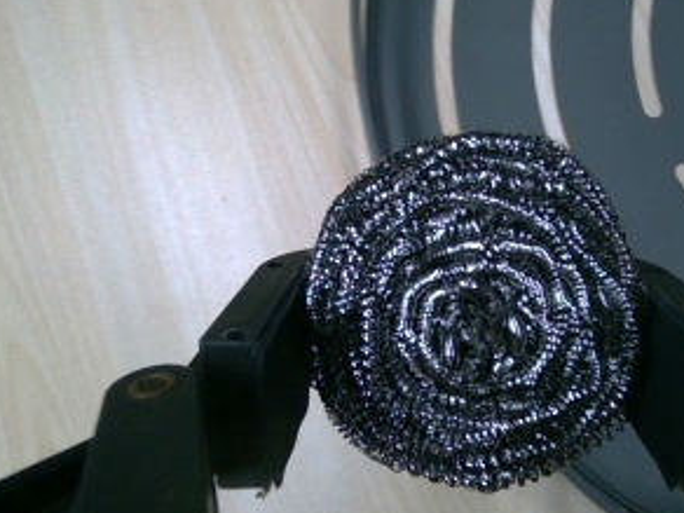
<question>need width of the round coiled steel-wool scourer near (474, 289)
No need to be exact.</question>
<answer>Around 5 cm</answer>
